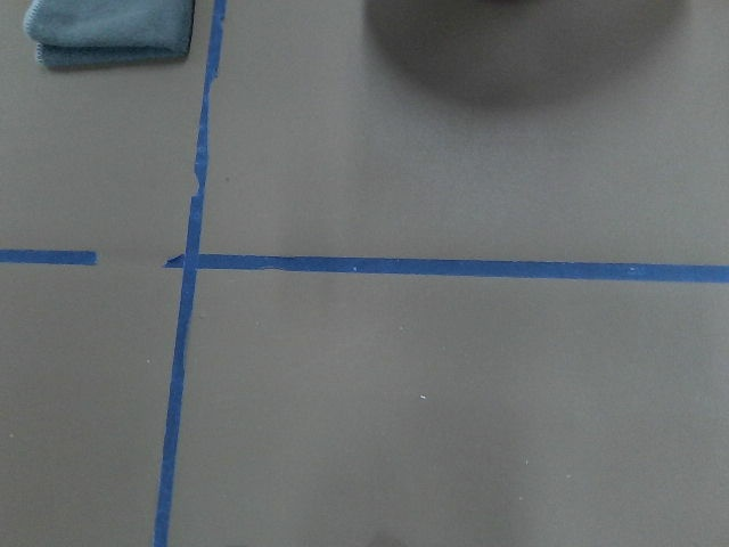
Question: The spot at pixel x=130, y=457 — depth (cm)?
Answer: 34.5

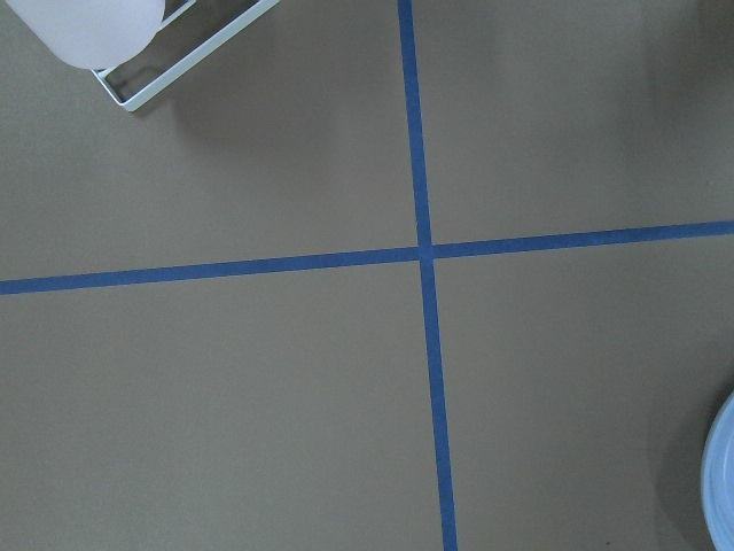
Question: The spot at pixel x=18, y=339 — depth (cm)?
Answer: 38.7

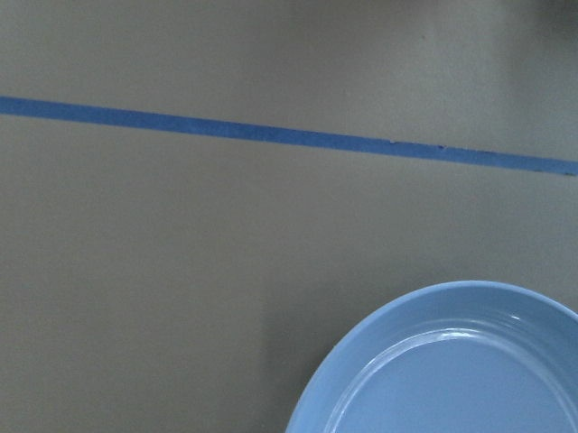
Question: The spot at pixel x=8, y=265 — depth (cm)?
Answer: 19.5

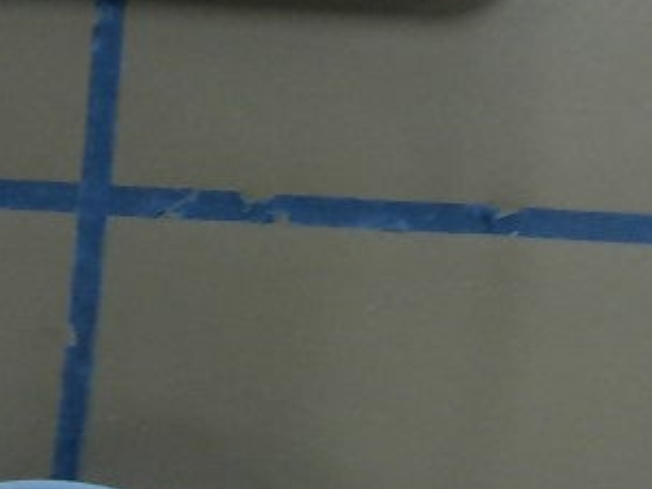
Question: The spot at pixel x=406, y=403 — depth (cm)?
Answer: 32.2

